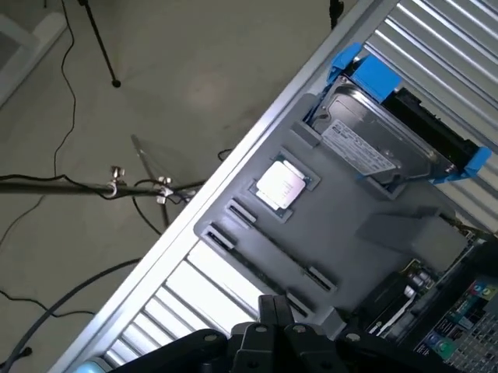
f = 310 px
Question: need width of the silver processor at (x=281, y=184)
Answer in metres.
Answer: ~0.043 m

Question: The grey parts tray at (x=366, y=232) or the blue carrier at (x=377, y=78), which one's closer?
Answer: The blue carrier

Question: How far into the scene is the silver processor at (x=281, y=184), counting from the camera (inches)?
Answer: ~13.0 in

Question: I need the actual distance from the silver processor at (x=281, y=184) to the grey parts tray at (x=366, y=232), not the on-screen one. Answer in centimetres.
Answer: ~10.1 cm

